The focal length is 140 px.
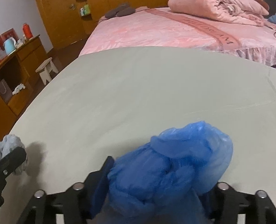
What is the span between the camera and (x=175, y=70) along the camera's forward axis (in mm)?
216

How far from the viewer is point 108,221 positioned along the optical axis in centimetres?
8.3

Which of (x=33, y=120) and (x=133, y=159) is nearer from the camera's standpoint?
(x=133, y=159)

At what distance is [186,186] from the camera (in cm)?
7.0

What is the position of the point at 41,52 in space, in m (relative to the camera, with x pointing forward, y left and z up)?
(1.749, 1.563, 0.986)

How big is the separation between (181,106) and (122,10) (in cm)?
171.0

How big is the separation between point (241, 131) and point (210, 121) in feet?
0.121

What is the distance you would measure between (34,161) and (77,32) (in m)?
3.568

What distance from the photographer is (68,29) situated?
106.31 inches

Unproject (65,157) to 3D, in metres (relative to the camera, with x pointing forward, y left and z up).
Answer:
(0.147, 0.087, -0.051)

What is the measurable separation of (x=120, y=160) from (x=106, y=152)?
0.049 meters

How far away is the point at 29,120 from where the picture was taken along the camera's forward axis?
22.4 cm

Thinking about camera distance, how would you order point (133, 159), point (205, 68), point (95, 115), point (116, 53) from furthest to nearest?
point (116, 53), point (205, 68), point (95, 115), point (133, 159)

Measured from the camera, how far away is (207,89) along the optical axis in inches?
6.81

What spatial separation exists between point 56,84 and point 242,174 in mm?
363

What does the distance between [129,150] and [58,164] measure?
91 millimetres

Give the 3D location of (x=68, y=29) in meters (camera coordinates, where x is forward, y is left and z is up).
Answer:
(2.700, 1.723, 2.006)

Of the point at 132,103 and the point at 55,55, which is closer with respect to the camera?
the point at 132,103

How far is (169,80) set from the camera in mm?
201

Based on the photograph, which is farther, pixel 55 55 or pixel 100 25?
pixel 55 55

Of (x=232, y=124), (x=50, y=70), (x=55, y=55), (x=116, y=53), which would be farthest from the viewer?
(x=55, y=55)

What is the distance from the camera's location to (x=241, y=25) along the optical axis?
0.615 metres

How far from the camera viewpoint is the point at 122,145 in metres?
0.143
